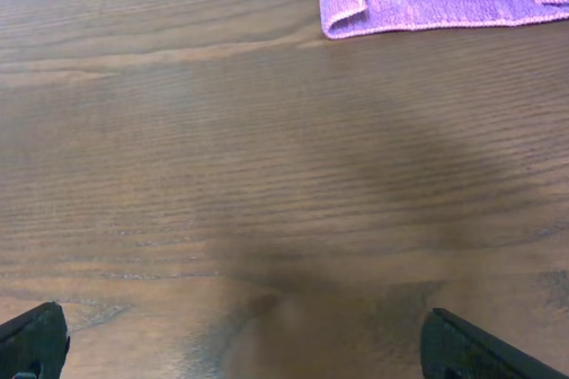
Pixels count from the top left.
What do the fingertips have to move, sideways, up/down and forward/back, to reach the purple cloth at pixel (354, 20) (meters)? Round it. Leave out the unit. Count right and up and forward as positive. 0.08, 0.08, 0.22
